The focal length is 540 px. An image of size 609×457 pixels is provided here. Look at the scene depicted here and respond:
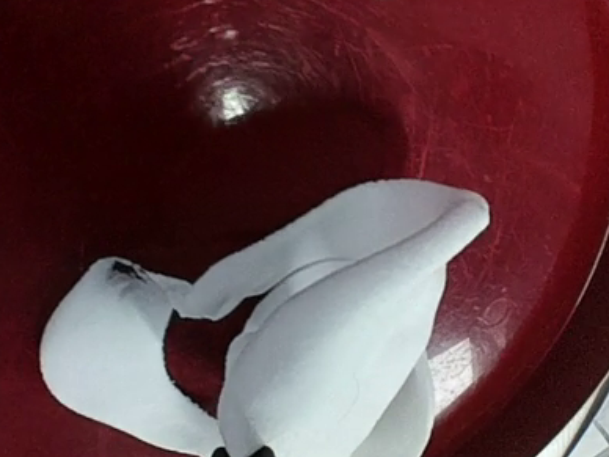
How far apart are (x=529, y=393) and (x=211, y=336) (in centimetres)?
13.5

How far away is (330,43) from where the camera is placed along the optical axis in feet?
0.38

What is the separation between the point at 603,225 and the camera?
0.17m

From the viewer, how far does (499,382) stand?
0.19m

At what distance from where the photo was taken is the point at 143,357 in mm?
124

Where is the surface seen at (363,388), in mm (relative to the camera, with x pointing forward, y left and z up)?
(98, -11, -30)

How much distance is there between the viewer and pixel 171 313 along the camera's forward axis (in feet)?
0.41

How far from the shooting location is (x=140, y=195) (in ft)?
0.39

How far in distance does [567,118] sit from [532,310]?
70 mm

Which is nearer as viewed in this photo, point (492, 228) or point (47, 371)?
point (47, 371)

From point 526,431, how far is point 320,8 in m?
0.17

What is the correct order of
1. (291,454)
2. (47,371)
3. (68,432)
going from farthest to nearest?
(68,432), (47,371), (291,454)

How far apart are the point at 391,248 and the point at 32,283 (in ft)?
0.28

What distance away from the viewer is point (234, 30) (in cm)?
10.7

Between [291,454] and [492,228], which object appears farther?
[492,228]

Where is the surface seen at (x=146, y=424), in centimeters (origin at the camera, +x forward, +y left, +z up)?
(13.2, 4.1, -5.3)

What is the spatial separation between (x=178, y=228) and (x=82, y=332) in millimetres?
34

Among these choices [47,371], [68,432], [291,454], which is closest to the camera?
[291,454]

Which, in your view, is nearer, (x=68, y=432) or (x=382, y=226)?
(x=382, y=226)

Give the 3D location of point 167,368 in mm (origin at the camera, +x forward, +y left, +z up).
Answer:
(131, 35, -36)

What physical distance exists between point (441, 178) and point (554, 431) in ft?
0.40

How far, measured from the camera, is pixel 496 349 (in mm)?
183

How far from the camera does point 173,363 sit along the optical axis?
0.13 m
